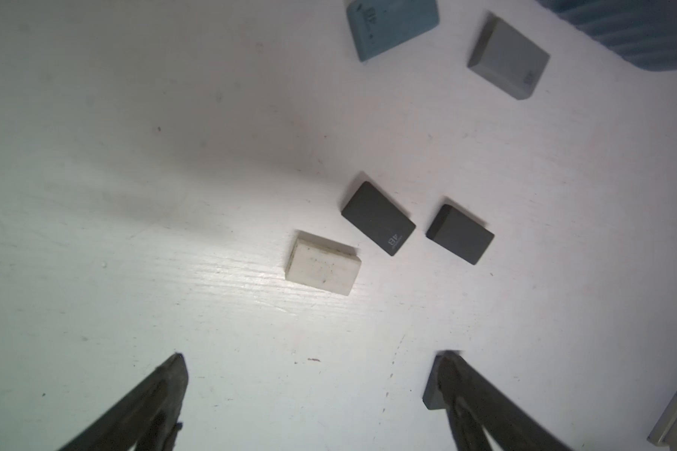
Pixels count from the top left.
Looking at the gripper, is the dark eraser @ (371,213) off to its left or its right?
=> Right, as far as I can tell.
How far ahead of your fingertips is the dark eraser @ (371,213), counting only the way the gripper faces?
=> Roughly 3.2 in ahead of the tips.
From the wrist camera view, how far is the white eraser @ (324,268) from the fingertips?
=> The gap is 2.7 in.
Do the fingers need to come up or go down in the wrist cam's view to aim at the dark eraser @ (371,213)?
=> Move up in the image.
